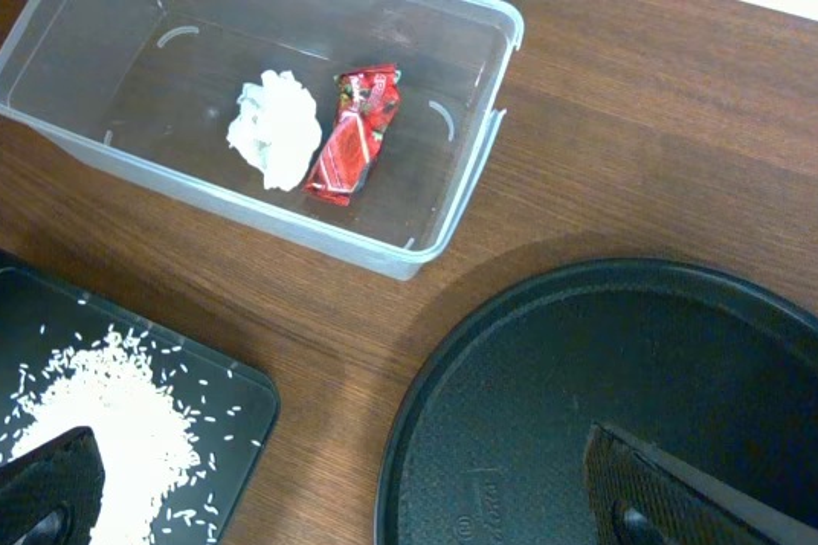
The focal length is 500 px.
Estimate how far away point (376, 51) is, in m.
0.409
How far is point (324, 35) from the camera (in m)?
0.414
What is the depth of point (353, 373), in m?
0.359
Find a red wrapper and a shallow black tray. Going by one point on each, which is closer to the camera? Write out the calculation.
Red wrapper: at (367, 84), depth ≈ 38.9 cm
Shallow black tray: at (652, 345), depth ≈ 35.2 cm
Depths: 35.2 < 38.9
Closer to the camera: shallow black tray
